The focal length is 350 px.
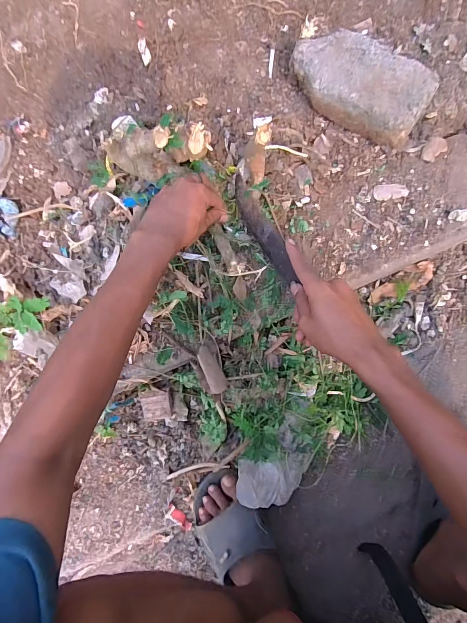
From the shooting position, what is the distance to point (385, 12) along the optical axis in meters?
0.596

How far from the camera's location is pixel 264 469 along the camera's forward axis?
1.779ft

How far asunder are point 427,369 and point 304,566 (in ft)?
1.237

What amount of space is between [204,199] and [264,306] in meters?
0.179

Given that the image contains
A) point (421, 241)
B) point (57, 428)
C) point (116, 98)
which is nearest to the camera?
point (57, 428)

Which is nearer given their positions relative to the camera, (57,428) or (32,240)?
(57,428)

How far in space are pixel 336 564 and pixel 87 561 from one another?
415mm

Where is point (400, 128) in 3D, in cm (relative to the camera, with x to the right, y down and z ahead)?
(23.5, -25.7, 48.6)

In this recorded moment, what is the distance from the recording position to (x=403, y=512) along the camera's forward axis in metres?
0.548

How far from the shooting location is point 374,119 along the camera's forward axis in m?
0.490

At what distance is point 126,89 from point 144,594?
2.267ft

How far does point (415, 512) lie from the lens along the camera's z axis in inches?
21.21

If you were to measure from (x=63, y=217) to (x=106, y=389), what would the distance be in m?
0.342

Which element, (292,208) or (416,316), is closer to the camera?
(292,208)

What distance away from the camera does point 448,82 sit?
552 mm

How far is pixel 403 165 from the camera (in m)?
0.537

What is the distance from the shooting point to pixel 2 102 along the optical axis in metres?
0.600

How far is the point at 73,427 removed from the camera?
0.285m

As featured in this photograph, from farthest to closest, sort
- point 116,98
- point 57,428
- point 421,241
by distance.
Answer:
point 116,98
point 421,241
point 57,428

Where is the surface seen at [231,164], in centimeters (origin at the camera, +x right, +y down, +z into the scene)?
(-0.3, -22.2, 52.2)

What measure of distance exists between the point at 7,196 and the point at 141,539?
24.18 inches

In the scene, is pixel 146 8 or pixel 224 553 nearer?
pixel 224 553

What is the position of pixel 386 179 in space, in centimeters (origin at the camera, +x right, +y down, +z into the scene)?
(23.5, -20.2, 53.0)
